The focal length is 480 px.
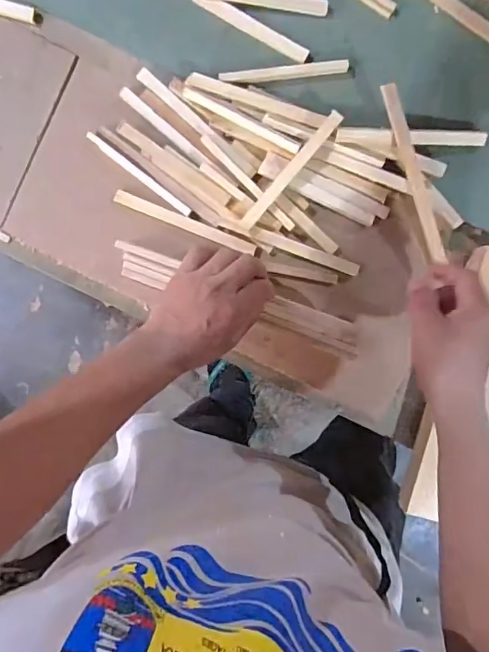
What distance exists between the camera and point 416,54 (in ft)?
1.710

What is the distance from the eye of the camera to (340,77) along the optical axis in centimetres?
52.7

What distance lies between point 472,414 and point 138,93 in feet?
1.522

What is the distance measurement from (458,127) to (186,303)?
0.364 metres

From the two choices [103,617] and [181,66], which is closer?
[103,617]

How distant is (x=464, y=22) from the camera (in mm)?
505

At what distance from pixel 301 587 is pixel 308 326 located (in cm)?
29.2

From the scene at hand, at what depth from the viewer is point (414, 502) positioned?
21.45 inches

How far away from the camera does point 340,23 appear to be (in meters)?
0.522

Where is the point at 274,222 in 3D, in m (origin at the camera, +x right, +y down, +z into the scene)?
(0.032, -0.114, 0.530)

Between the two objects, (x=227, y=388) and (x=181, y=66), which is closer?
(x=181, y=66)

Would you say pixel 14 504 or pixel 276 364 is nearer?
pixel 14 504

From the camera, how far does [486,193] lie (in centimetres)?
55.0

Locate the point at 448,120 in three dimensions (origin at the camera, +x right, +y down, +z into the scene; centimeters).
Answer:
(22.8, -23.0, 54.0)

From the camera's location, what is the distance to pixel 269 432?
4.470 ft

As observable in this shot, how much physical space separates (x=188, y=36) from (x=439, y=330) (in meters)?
0.406

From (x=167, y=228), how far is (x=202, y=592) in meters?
0.375

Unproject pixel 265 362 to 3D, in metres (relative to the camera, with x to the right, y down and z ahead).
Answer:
(0.025, 0.043, 0.565)

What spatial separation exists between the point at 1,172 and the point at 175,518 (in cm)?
43.1

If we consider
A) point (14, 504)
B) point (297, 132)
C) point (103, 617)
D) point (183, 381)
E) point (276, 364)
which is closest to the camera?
point (103, 617)

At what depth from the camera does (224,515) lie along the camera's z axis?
1.185 ft

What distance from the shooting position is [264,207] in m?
0.519

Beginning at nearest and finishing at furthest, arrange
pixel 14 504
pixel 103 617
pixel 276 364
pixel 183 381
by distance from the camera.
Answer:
pixel 103 617, pixel 14 504, pixel 276 364, pixel 183 381
